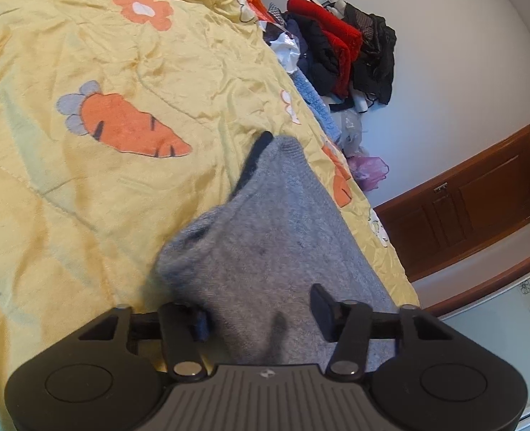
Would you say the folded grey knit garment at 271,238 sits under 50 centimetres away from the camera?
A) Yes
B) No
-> A)
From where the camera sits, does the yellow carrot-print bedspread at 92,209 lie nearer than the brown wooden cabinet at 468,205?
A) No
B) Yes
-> B)
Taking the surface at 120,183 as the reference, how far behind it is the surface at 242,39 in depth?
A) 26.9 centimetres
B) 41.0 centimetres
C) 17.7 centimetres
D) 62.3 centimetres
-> A)
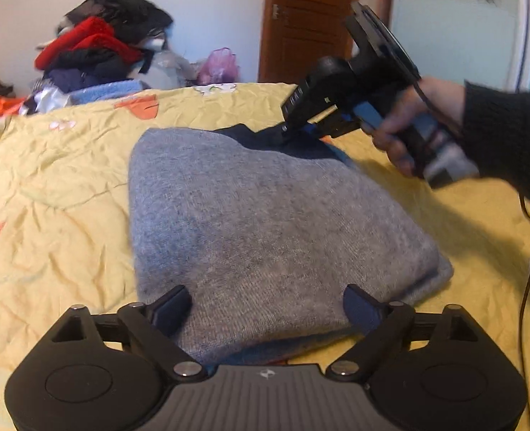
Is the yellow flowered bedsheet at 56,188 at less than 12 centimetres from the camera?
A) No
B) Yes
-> A)
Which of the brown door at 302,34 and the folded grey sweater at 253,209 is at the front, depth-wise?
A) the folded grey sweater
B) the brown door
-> A)
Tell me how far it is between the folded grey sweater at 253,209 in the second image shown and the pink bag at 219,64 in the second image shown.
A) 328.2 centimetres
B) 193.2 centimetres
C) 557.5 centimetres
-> B)
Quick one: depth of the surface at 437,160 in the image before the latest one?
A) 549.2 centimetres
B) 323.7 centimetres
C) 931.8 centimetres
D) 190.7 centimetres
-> D)
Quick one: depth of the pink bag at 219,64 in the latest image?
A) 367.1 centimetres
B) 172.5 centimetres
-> B)
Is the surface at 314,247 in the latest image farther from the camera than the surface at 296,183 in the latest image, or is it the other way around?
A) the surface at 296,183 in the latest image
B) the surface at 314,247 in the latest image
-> A)
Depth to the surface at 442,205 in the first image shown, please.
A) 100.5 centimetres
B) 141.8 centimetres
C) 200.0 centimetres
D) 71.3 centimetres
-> C)
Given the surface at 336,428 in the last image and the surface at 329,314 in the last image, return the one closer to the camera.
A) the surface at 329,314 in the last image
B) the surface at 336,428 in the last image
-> B)
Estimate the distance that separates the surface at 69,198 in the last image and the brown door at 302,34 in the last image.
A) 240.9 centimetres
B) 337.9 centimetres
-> A)
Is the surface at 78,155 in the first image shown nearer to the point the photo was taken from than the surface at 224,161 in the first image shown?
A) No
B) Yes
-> B)
